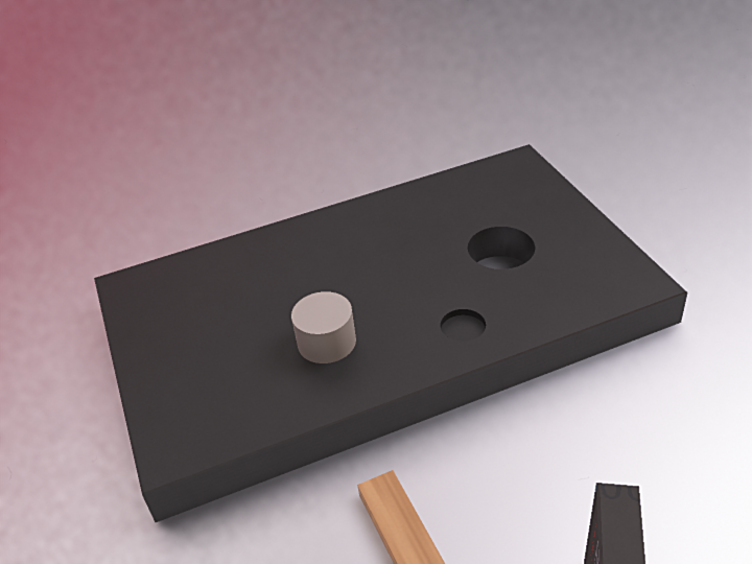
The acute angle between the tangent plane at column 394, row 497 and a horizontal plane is 0°.
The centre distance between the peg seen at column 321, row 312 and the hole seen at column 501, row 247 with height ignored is 8 cm.
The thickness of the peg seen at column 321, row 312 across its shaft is 2 cm.
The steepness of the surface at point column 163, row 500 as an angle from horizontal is 90°.
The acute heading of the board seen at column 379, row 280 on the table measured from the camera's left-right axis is 22°.
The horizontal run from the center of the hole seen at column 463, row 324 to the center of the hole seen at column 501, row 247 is 4 cm.
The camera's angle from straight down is 48°.
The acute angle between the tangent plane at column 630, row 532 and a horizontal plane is 0°.
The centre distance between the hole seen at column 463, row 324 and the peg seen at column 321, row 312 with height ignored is 5 cm.
